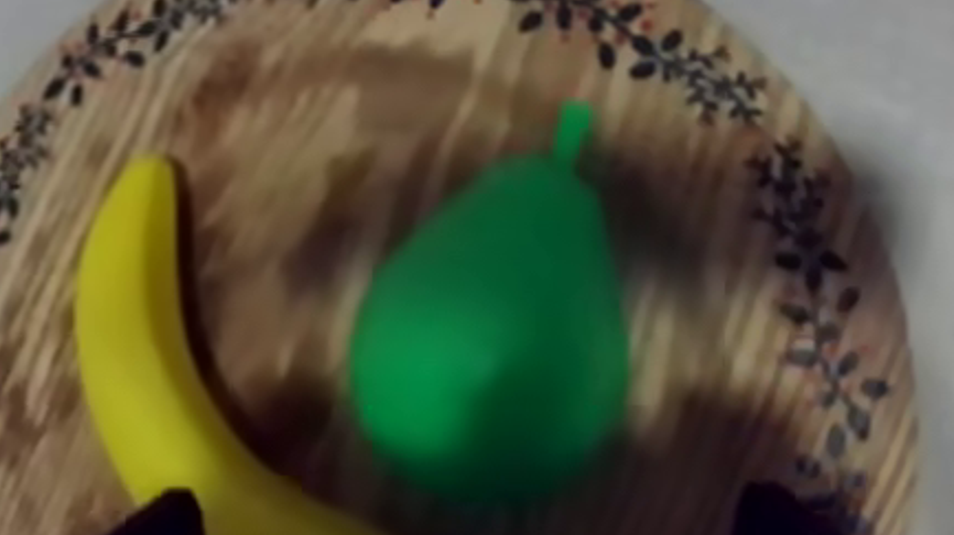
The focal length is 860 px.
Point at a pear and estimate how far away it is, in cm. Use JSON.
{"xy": [490, 329], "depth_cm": 17.1}
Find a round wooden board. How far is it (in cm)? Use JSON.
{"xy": [331, 80], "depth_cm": 23.2}
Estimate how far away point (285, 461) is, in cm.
22.8
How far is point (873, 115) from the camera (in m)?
0.221
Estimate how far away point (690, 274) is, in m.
0.214
